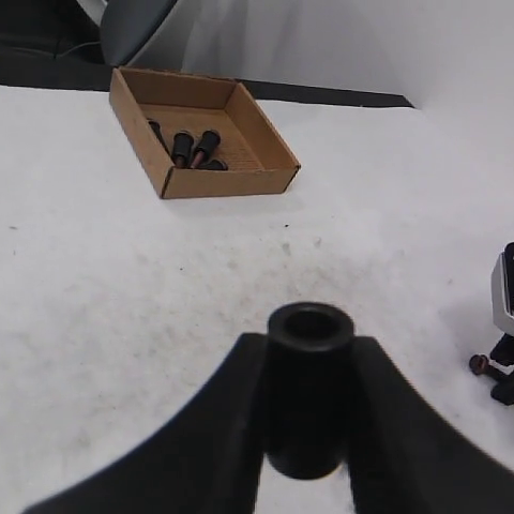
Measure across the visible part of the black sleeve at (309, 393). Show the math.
True size: about 3.7 cm
Edge pixels: (309, 302), (309, 479)
Apparent size = 479 - 302 = 177 px
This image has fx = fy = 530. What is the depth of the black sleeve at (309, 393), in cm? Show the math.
Distance from the camera = focal length * true size / apparent size = 530 * 3.7 / 177 = 11.1 cm
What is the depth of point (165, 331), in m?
0.387
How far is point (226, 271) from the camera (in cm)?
45.9
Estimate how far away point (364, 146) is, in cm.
76.2
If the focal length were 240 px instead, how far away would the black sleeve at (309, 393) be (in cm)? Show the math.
Distance from the camera = focal length * true size / apparent size = 240 * 3.7 / 177 = 5.0 cm
